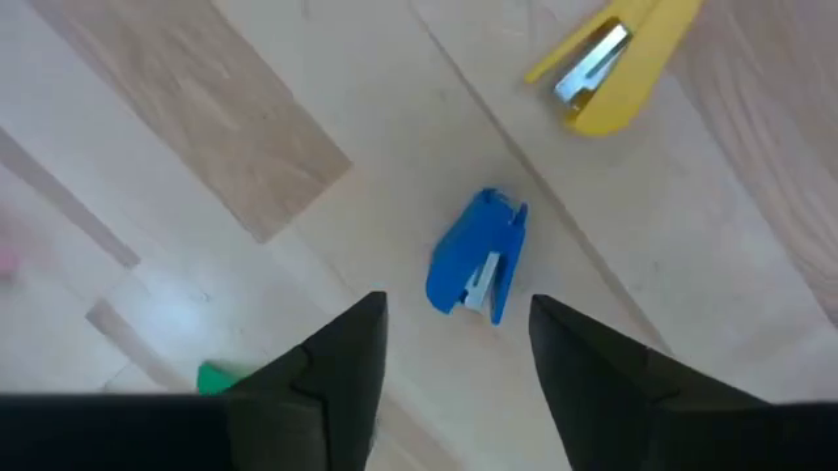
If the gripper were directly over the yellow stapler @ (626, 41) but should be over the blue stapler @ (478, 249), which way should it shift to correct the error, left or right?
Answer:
left
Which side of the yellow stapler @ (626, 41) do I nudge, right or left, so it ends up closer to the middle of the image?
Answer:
right
